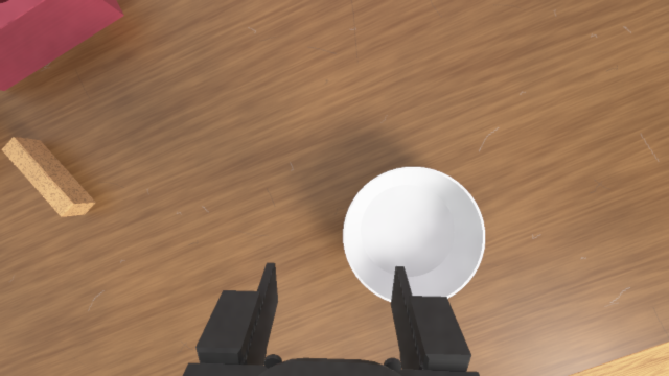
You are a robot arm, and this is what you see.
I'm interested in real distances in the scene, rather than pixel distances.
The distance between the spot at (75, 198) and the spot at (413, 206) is 23.0 centimetres.
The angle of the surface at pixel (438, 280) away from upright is 30 deg.
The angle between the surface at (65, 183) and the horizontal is 90 deg.
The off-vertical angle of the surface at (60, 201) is 89 deg.
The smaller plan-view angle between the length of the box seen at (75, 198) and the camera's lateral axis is 46 deg.
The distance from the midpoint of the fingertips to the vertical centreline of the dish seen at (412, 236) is 4.6 centimetres.
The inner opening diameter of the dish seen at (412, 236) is 7.9 centimetres.
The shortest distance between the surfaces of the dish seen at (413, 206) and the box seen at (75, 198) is 18.4 centimetres.
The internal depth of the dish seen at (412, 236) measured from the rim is 2.3 centimetres.
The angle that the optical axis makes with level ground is 85 deg.
